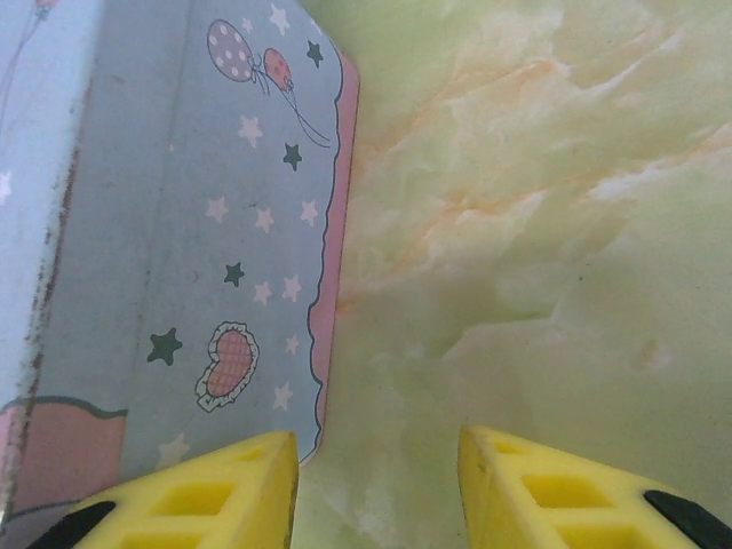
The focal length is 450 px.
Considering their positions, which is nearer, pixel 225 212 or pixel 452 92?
pixel 225 212

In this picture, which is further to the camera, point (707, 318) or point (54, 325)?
point (707, 318)

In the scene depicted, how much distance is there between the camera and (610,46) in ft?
0.33

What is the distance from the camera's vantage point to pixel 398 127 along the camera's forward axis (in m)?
0.12

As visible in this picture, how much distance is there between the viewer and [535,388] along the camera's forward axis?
0.10 metres

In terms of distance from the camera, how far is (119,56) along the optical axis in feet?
0.23

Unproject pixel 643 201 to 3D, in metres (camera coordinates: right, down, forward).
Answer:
(0.057, -0.015, 0.091)

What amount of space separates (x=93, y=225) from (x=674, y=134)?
0.11 m

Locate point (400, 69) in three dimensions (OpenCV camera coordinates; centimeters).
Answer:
(0.9, -6.0, 12.9)

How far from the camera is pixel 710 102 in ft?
0.29

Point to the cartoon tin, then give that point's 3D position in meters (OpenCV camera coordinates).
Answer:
(195,229), at (-0.033, -0.009, 0.083)

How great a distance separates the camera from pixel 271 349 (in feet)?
0.33

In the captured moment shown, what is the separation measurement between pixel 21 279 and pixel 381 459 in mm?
85

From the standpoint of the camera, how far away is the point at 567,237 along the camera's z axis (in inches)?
3.84

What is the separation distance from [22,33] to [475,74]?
9.7cm

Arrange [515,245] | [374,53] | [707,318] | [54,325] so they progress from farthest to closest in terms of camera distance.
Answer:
[374,53], [515,245], [707,318], [54,325]

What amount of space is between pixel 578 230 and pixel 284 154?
69 mm

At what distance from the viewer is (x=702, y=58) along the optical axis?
9.0cm
